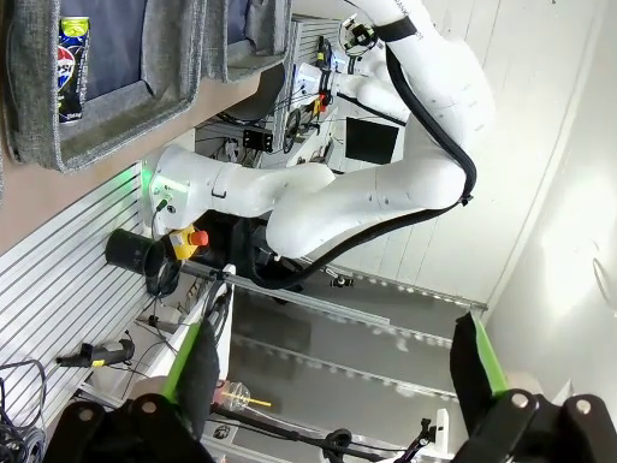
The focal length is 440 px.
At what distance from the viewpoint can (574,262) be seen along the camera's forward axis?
2.56 metres

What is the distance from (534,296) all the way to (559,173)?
3.327 ft

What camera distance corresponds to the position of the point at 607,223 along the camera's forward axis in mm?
2217

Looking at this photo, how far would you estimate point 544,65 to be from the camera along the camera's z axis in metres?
2.91

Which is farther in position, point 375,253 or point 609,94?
point 375,253

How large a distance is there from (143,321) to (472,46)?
3082 mm

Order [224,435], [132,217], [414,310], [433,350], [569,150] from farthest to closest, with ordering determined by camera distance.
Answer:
[414,310], [433,350], [569,150], [224,435], [132,217]

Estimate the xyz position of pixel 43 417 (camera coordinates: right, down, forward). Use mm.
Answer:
(-528, 378, 704)

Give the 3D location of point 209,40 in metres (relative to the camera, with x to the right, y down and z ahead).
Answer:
(-0.153, -0.295, 0.618)

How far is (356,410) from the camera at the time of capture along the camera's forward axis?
9.894 ft

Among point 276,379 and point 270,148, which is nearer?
point 270,148

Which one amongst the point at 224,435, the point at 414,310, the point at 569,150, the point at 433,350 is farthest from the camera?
the point at 414,310

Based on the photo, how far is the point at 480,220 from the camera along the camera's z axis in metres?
3.73

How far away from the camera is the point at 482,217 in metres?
3.71

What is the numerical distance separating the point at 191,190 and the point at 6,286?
0.46 m

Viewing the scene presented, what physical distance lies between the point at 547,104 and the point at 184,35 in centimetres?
335.3

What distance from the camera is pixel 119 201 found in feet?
2.79

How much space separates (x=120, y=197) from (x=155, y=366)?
16.72 inches

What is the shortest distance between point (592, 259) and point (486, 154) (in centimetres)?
139.9

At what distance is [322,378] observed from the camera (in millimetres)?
3266

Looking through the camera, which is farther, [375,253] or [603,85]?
[375,253]

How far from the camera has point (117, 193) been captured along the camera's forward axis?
0.83 m

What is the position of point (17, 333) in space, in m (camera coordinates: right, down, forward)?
(-0.489, 0.176, 0.606)
